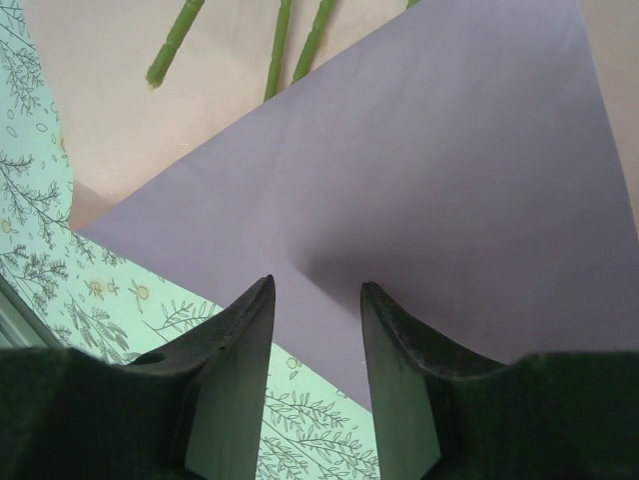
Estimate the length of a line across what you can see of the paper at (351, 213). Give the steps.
Actual span ≈ 24.1 cm
Endpoints: (134, 261), (619, 156)
Span in the image = √((619 − 134)² + (261 − 156)²) = 496 px
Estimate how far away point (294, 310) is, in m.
0.20
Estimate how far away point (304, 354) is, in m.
0.20
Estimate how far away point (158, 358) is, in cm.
7.4
